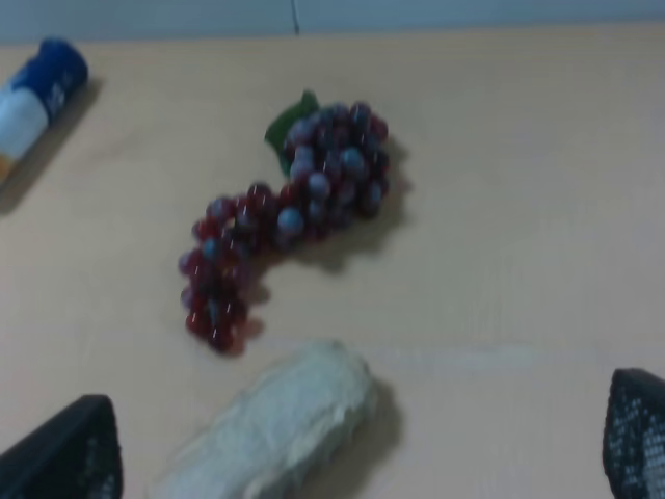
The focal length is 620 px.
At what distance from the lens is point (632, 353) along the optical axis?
1.341 feet

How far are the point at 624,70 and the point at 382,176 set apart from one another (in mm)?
271

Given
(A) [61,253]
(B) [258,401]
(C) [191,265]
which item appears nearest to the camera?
(B) [258,401]

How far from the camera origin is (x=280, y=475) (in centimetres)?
34.2

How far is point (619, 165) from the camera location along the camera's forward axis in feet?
1.680

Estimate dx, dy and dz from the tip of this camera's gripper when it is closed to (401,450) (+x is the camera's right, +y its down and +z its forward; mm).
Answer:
(39, 89, 264)

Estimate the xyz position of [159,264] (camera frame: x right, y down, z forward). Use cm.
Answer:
(-13.6, 0.8, 50.0)

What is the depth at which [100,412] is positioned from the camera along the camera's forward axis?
0.111 meters

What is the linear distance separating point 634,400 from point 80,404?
0.313ft

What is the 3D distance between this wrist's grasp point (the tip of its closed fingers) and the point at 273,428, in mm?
249

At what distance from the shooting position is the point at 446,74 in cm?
60.8

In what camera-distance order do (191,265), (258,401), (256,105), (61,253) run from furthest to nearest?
(256,105) → (61,253) → (191,265) → (258,401)

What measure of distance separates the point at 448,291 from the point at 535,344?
0.230 ft

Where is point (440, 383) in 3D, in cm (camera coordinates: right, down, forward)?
(7.2, 8.4, 41.0)

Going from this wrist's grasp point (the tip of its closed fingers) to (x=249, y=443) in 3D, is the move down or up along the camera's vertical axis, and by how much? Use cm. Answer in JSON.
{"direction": "down", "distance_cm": 7.5}

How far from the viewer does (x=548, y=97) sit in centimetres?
57.1

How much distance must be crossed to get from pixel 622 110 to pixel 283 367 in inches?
15.00

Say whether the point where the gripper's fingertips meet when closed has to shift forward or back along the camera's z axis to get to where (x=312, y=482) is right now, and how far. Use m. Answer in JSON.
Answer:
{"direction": "forward", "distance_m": 0.256}

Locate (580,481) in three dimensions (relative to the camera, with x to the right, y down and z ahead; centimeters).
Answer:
(14.3, 13.0, 36.2)

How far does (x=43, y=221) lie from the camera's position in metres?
0.543

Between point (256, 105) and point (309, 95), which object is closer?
point (309, 95)

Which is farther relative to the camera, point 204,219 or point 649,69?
point 649,69

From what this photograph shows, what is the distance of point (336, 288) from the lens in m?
0.466

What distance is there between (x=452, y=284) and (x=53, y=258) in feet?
1.053

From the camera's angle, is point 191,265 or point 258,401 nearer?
point 258,401

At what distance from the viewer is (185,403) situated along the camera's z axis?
42.1cm

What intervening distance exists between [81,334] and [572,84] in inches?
18.58
